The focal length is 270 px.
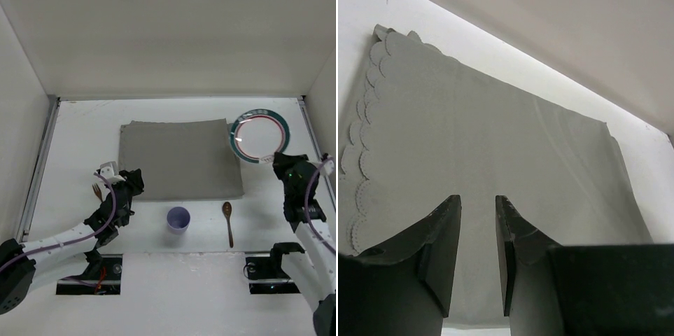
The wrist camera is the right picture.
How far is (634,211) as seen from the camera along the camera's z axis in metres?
0.479

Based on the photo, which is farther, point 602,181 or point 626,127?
point 626,127

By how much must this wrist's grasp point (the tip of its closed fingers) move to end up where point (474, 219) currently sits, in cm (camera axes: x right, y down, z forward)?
(-2.2, 4.0, 15.7)

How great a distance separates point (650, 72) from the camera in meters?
0.657

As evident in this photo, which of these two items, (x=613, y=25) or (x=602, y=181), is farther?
(x=613, y=25)

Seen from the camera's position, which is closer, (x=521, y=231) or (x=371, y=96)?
(x=521, y=231)

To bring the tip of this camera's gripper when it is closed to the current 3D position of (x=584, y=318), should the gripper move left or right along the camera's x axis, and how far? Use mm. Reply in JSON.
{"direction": "right", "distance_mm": 22}

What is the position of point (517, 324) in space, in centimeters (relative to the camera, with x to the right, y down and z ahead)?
(0.3, 4.3, 7.5)

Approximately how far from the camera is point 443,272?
0.318 feet

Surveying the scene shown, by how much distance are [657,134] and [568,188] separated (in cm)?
51.9

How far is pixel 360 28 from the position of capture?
357mm

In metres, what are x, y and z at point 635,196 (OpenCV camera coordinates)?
(0.252, 0.055, 0.542)

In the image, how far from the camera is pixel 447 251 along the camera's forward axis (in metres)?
0.106

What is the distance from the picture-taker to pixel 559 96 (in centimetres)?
57.2

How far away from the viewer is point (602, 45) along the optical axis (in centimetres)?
59.3

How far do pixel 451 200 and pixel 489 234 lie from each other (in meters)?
0.182

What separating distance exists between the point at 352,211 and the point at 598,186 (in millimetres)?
374

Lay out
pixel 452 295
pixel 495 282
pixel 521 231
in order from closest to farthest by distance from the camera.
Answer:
pixel 521 231
pixel 452 295
pixel 495 282

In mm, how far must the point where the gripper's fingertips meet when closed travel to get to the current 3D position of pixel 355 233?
138

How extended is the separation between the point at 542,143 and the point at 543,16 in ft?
0.887

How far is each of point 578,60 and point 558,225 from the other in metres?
0.419

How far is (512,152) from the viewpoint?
39.7cm

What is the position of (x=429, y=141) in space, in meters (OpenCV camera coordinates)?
(-0.089, -0.031, 0.317)

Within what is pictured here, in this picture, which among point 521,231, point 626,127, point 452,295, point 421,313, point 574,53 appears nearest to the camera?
point 421,313

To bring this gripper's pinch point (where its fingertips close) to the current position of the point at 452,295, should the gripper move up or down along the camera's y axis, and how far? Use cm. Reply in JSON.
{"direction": "down", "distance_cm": 10.1}

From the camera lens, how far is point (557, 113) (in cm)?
49.9

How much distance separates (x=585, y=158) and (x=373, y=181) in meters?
0.353
